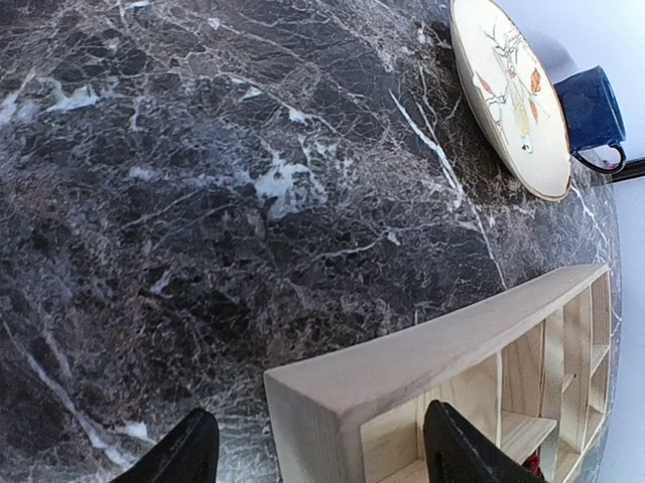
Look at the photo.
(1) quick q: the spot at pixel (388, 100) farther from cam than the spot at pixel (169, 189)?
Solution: yep
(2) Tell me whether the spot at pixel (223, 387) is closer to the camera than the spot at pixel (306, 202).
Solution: yep
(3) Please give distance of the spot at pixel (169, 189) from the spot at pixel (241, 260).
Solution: about 4 centimeters
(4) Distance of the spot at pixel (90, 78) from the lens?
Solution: about 11 centimeters
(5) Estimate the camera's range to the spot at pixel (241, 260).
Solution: about 13 centimeters
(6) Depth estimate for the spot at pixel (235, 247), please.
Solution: about 13 centimeters
